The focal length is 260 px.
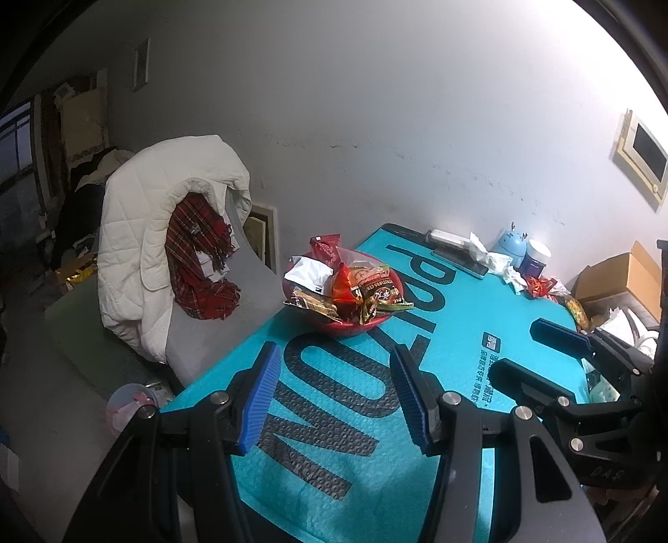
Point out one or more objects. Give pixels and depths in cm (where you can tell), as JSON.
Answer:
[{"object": "cardboard box", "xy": [618, 272]}, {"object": "red plaid scarf", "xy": [185, 234], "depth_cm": 67.6}, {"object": "teal mat", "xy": [459, 318], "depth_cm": 41.6}, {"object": "red bowl", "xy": [348, 329], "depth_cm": 31.7}, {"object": "framed panel", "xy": [645, 157]}, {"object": "white quilted coat", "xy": [138, 234], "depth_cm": 53.5}]

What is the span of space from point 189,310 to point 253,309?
0.209 metres

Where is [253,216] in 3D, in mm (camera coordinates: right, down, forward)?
(-328, -270, 997)

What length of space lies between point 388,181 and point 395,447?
64.8 cm

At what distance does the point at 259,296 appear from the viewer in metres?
0.832

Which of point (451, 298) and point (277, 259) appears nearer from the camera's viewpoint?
point (451, 298)

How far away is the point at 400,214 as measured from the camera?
70.8cm

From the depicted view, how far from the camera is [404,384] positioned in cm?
9.2

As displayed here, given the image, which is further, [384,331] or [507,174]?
[507,174]

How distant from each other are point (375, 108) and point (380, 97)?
0.122ft

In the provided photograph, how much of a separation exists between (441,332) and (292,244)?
736 mm

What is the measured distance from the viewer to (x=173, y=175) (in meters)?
0.581

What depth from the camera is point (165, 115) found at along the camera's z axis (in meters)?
1.012

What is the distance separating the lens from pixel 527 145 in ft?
1.380

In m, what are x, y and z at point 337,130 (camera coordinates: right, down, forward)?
(0.014, -0.451, 0.667)

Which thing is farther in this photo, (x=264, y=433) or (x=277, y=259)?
(x=277, y=259)

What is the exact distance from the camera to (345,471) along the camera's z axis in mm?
214

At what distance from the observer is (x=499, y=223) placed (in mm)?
561
